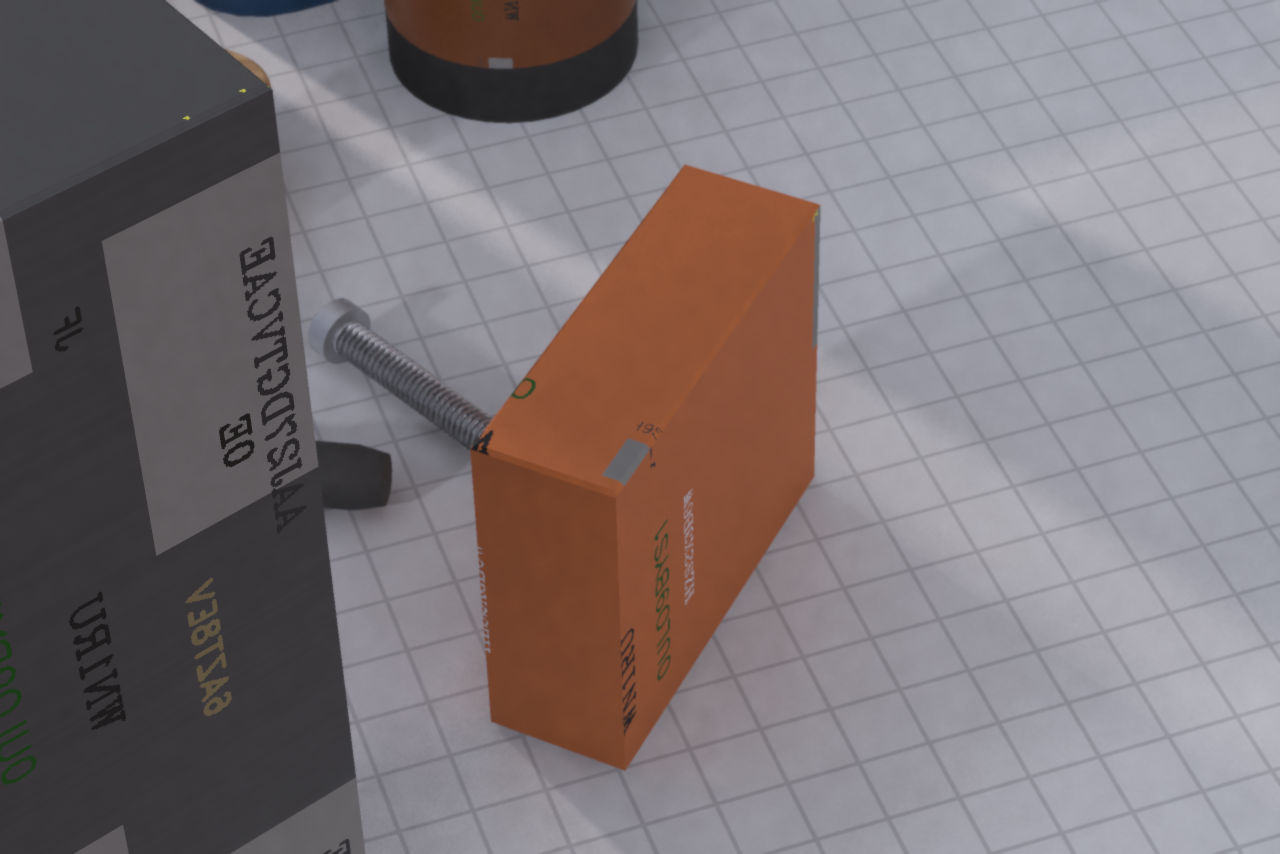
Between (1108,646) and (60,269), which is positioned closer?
(60,269)

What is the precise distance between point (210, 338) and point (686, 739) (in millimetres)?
207

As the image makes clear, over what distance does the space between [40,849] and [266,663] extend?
39mm

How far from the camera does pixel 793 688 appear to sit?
0.602 m

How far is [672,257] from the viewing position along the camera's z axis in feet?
1.909

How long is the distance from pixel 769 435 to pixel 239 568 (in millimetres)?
188

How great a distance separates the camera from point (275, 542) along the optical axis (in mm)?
437

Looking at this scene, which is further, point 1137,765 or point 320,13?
point 320,13

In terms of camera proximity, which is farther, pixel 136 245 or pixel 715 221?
pixel 715 221

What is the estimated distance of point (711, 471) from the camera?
581 millimetres

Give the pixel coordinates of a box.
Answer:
[648,464]

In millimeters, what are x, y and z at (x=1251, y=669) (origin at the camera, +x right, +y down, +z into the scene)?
(111, 44, 603)

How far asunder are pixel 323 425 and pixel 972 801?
0.155m

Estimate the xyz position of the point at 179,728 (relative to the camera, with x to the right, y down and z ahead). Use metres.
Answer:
(-0.062, 0.040, 0.445)

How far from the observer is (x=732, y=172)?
70.8 cm

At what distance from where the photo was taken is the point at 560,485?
1.787 feet

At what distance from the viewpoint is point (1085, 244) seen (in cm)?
68.9

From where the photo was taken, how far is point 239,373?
0.414m
